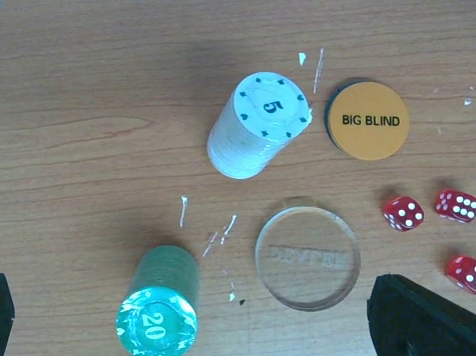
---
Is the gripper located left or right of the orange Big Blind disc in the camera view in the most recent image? left
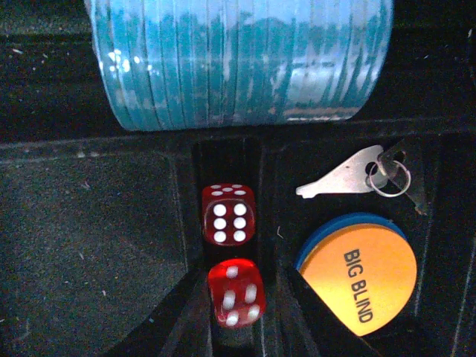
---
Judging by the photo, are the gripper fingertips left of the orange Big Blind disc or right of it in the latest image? left
